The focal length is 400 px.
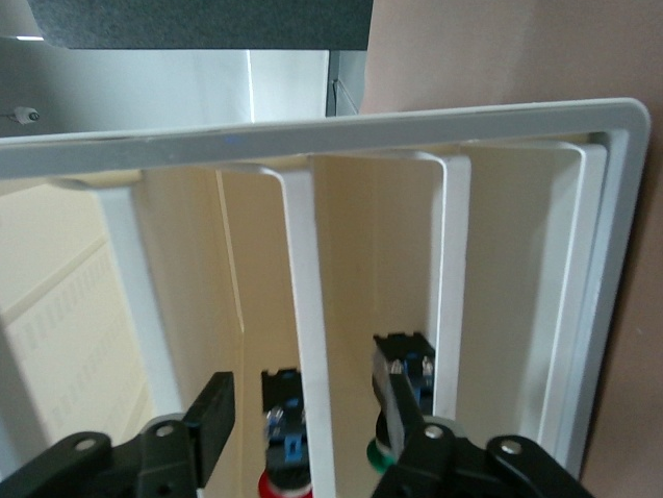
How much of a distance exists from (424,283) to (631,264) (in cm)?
10.1

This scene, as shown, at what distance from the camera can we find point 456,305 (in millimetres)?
187

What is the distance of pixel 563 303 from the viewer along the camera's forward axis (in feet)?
0.679

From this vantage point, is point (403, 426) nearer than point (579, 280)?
Yes

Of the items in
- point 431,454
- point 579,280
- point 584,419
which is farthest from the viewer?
point 584,419

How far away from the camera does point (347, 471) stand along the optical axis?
252mm

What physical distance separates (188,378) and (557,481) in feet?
0.523

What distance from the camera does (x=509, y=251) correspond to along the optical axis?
0.248 meters

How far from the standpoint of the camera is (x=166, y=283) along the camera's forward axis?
0.177 meters

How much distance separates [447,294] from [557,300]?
0.073m

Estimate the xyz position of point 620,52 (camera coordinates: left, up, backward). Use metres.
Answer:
(-0.140, 0.095, -0.193)

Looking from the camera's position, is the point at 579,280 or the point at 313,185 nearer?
the point at 313,185

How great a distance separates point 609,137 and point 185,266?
0.217 m

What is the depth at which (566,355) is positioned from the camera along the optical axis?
0.694 ft

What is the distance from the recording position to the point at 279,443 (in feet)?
0.690

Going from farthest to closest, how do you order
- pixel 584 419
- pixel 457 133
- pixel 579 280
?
pixel 584 419
pixel 579 280
pixel 457 133

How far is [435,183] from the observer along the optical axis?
18.7cm

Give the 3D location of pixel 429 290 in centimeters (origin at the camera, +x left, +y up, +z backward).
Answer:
(-5.2, -2.2, -21.5)

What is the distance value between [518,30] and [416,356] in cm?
21.9

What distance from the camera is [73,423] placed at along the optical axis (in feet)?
0.699

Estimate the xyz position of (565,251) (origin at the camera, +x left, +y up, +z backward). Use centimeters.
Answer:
(-12.0, -0.1, -20.4)

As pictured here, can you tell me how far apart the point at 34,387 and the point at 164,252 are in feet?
0.284

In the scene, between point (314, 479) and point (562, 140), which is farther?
point (314, 479)
